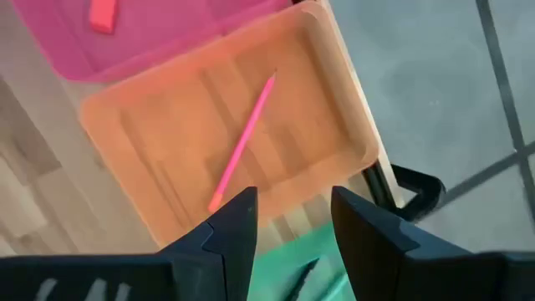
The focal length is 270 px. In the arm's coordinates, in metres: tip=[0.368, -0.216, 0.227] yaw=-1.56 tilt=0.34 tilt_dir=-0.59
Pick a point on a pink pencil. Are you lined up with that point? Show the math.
Pink pencil: at (235, 158)
Spot straight below the gripper: (243, 151)
Error right in the image: about -0.011 m
Error up in the image: about -0.008 m
Image right, in the arm's axes = (cos(yaw), sin(yaw)) = (cos(-1.56), sin(-1.56)) = (0.011, -1.000)
Image up, in the arm's axes = (-sin(yaw), cos(yaw)) = (1.000, 0.011)
Move = error right * image right + error up * image up = -0.011 * (0.011, -1.000) + (-0.008) * (1.000, 0.011) = (-0.008, 0.011) m
Target = tip + move = (0.368, -0.216) + (-0.008, 0.011) = (0.360, -0.205) m
Distance to move = sqrt((-0.008)^2 + 0.011^2) = 0.014 m
Lined up (within 0.02 m)? 0.014 < 0.02, so yes
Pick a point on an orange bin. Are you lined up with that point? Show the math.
Orange bin: at (164, 121)
Spot straight below the gripper: (243, 151)
Error right in the image: about -0.093 m
Error up in the image: about 0.036 m
Image right, in the arm's axes = (cos(yaw), sin(yaw)) = (cos(-1.56), sin(-1.56)) = (0.011, -1.000)
Image up, in the arm's axes = (-sin(yaw), cos(yaw)) = (1.000, 0.011)
Move = error right * image right + error up * image up = -0.093 * (0.011, -1.000) + 0.036 * (1.000, 0.011) = (0.035, 0.093) m
Target = tip + move = (0.368, -0.216) + (0.035, 0.093) = (0.403, -0.123) m
Distance to move = sqrt(0.035^2 + 0.093^2) = 0.099 m
Lined up (within 0.02 m)? 0.099 >= 0.02, so no
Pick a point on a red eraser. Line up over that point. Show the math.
Red eraser: at (101, 13)
Spot straight below the gripper: (243, 151)
Error right in the image: about -0.152 m
Error up in the image: about 0.149 m
Image right, in the arm's axes = (cos(yaw), sin(yaw)) = (cos(-1.56), sin(-1.56)) = (0.011, -1.000)
Image up, in the arm's axes = (-sin(yaw), cos(yaw)) = (1.000, 0.011)
Move = error right * image right + error up * image up = -0.152 * (0.011, -1.000) + 0.149 * (1.000, 0.011) = (0.147, 0.154) m
Target = tip + move = (0.368, -0.216) + (0.147, 0.154) = (0.515, -0.062) m
Distance to move = sqrt(0.147^2 + 0.154^2) = 0.213 m
Lined up already (within 0.02 m)? 0.213 >= 0.02, so no
